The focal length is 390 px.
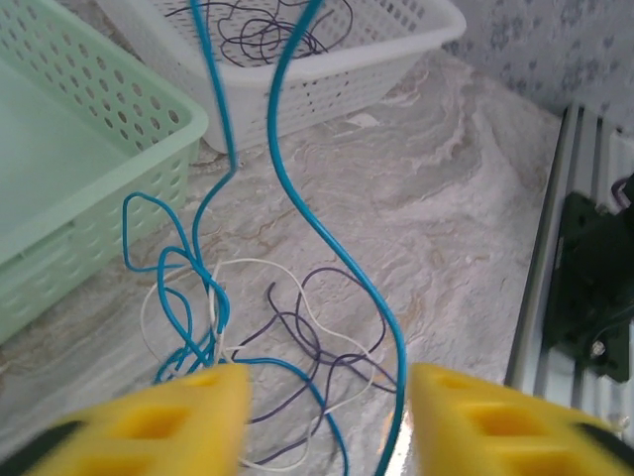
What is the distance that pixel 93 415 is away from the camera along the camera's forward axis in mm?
66

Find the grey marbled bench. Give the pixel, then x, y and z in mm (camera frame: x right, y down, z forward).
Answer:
[446,228], at (109, -9, 340)

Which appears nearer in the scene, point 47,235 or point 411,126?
point 47,235

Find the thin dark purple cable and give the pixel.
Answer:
(330, 269)

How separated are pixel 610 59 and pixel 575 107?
2.61 inches

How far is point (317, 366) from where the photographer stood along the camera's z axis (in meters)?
0.24

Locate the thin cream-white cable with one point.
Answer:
(143, 317)

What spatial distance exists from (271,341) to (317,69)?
0.552 ft

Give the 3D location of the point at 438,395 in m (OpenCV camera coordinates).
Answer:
(0.022, 0.030, 0.073)

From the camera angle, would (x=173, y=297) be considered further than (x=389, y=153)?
No

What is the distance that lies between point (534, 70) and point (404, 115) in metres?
0.28

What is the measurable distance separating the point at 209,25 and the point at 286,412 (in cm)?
37.3

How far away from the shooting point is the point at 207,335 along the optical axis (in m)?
0.23

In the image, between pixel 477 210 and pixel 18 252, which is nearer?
pixel 18 252

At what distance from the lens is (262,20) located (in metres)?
0.42

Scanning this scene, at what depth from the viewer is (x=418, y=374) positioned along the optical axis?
0.270ft

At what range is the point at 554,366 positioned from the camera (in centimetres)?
29.5

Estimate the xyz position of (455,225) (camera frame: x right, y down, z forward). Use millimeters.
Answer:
(119, -12, 346)

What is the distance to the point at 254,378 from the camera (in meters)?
0.23

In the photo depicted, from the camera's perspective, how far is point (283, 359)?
23.9 cm
